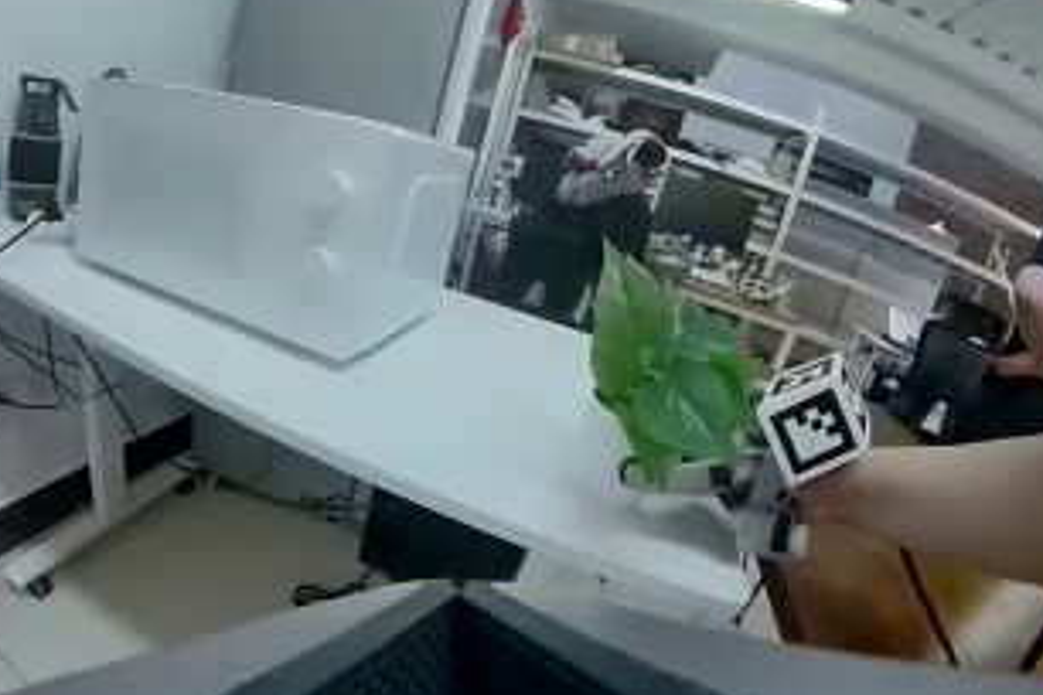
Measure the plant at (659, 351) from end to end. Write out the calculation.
True size ≈ 17.1 cm
Edge pixels: (604, 257), (723, 459)
Size in pixels = √((723 - 604)² + (459 - 257)²) = 234 px
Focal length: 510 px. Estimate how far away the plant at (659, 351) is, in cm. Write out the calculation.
Distance from the camera = focal length × true size / size in pixels = 510 × 17.1 / 234 = 37.3 cm
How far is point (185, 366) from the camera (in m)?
0.46
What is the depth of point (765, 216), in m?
3.10
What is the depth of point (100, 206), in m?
0.59
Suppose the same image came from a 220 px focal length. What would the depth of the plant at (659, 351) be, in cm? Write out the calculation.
Distance from the camera = focal length × true size / size in pixels = 220 × 17.1 / 234 = 16.1 cm
